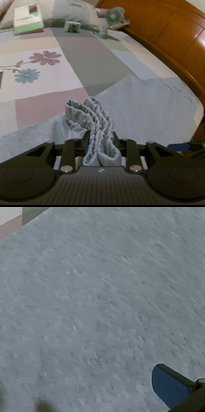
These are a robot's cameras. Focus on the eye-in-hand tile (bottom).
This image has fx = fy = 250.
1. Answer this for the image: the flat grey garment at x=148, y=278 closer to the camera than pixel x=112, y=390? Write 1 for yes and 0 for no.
0
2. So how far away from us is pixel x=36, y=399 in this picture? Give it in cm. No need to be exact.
about 18 cm
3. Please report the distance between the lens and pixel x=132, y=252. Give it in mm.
about 220 mm
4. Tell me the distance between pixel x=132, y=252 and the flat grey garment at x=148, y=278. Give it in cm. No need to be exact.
about 3 cm
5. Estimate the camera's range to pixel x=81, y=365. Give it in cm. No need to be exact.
about 19 cm
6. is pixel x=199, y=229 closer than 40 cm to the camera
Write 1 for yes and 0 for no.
1
